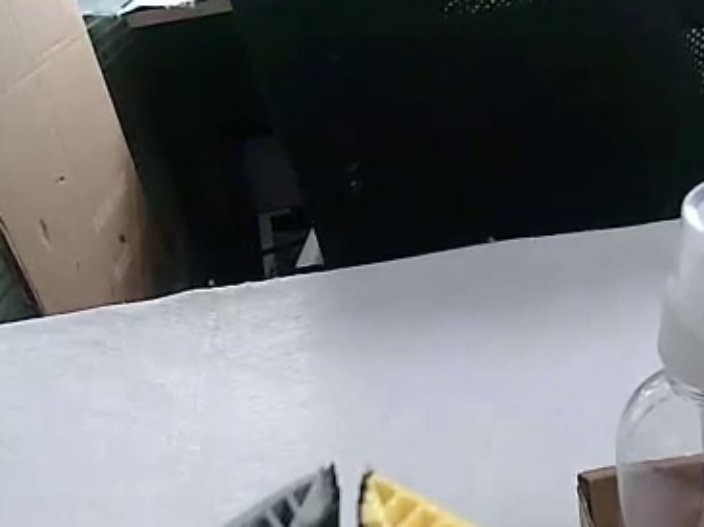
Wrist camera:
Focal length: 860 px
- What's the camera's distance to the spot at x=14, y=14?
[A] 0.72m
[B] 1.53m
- [B] 1.53m
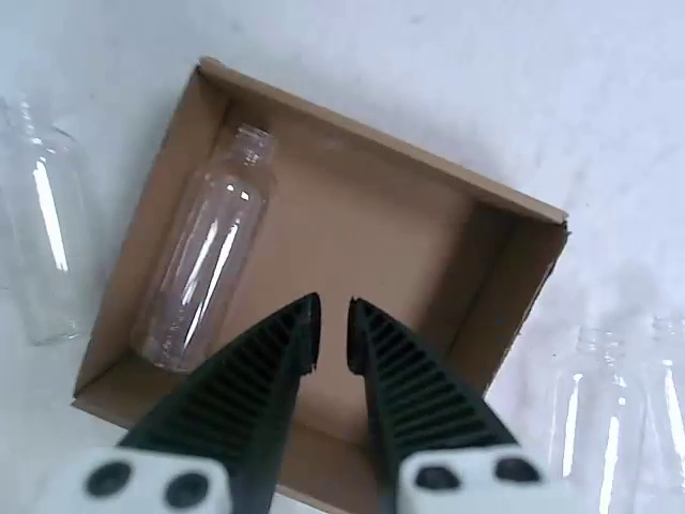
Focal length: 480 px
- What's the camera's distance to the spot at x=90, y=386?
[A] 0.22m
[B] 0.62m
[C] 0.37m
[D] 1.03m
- [A] 0.22m
